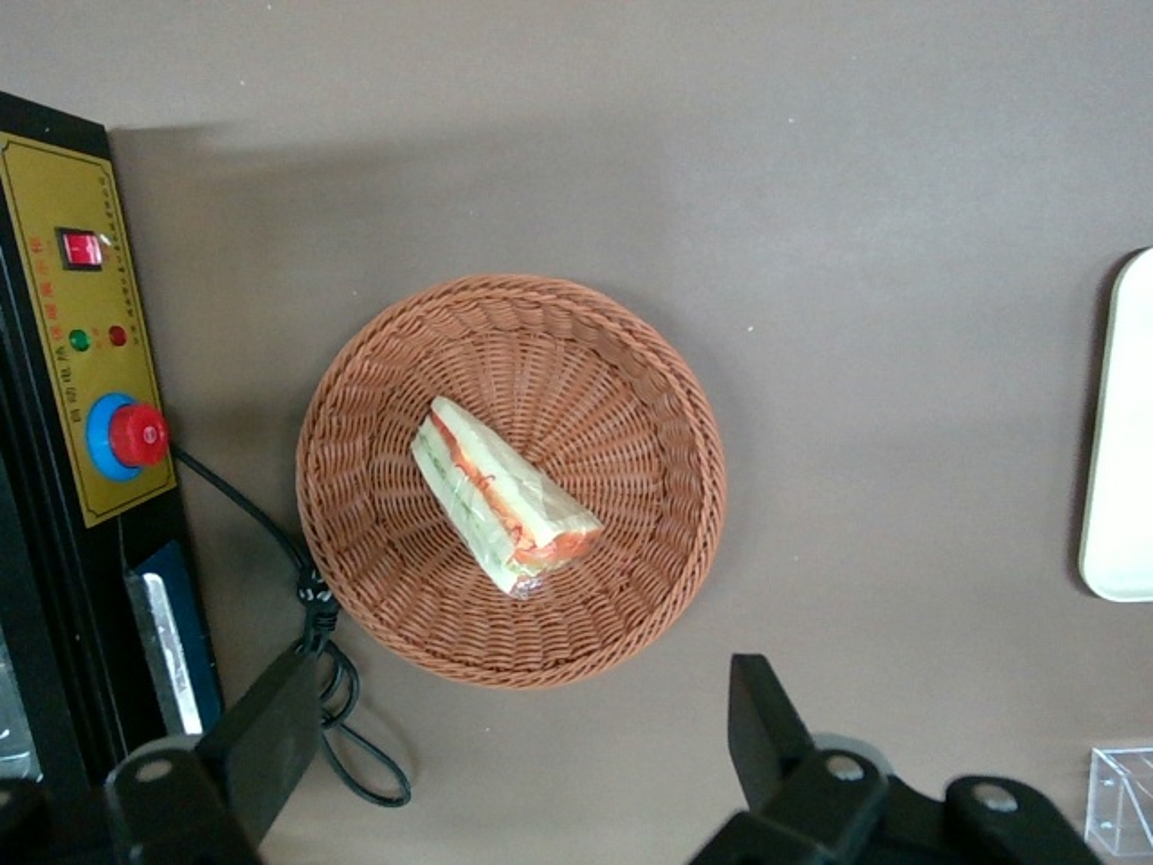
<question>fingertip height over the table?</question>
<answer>The drop is 36.1 cm.</answer>
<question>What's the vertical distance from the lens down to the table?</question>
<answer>The camera is at 50.9 cm.</answer>
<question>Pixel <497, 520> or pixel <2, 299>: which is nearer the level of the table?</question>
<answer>Pixel <497, 520> is lower.</answer>
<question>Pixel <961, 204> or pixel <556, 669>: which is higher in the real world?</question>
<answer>It's pixel <556, 669>.</answer>
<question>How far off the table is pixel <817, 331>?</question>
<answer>Its height is 0.0 cm.</answer>
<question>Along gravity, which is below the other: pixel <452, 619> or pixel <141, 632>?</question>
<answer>It's pixel <452, 619>.</answer>
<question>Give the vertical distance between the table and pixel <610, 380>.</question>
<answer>It's 1.6 cm up.</answer>
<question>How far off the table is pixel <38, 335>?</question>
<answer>Its height is 12.1 cm.</answer>
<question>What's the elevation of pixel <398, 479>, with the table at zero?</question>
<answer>Its height is 1.6 cm.</answer>
